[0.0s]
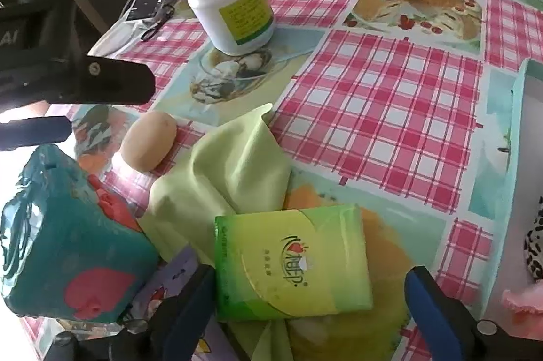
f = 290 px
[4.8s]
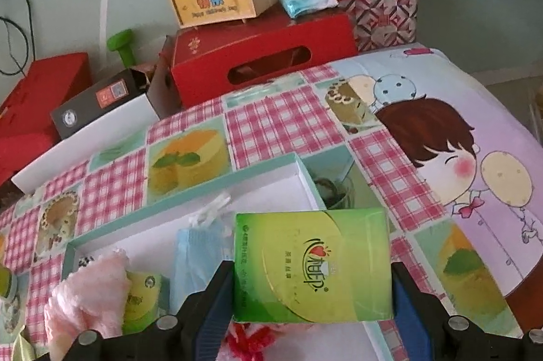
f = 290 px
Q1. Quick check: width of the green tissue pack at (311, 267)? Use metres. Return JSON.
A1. {"estimate_m": 0.060}

